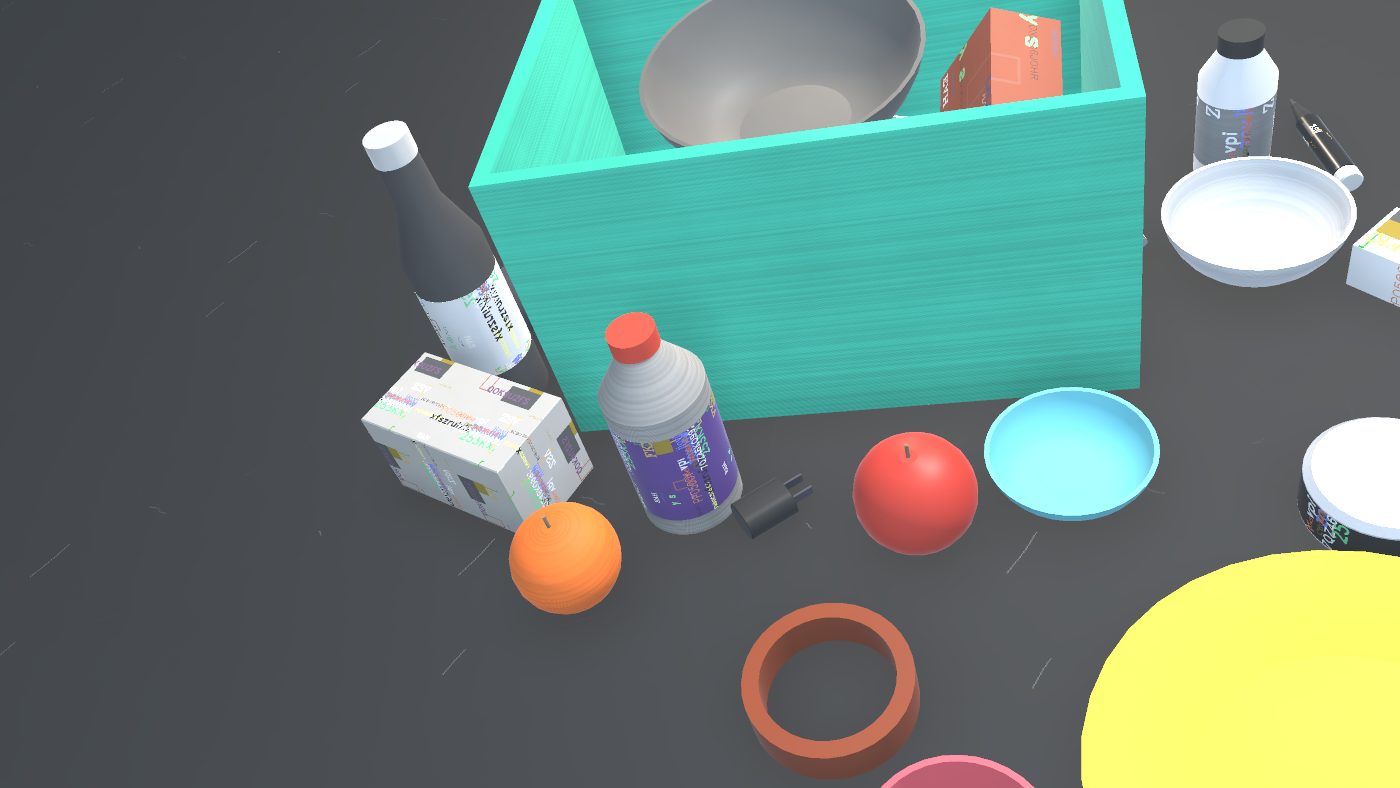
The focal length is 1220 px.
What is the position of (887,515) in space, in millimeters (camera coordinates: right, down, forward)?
(107, 69, 693)

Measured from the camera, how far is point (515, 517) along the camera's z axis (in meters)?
0.800

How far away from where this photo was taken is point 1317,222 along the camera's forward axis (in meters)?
0.820

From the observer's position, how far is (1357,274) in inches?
30.89

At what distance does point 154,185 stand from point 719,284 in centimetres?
80.2

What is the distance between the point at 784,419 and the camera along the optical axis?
0.834 m

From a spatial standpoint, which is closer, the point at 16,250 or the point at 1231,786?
the point at 1231,786

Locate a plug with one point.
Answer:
(768, 506)

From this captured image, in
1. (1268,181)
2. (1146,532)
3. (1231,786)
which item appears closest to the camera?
(1231,786)

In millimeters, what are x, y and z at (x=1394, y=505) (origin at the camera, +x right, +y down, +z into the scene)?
(365, 59, 639)

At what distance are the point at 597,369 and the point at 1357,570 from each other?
0.467 m

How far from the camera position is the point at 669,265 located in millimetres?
748

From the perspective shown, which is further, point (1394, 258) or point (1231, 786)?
point (1394, 258)

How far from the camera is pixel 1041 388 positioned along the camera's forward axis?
0.789 metres

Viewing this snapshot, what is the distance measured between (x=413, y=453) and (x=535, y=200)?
206 mm

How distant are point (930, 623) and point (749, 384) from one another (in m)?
0.208

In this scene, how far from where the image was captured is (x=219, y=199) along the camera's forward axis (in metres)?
1.227

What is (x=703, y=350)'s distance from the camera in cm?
79.9
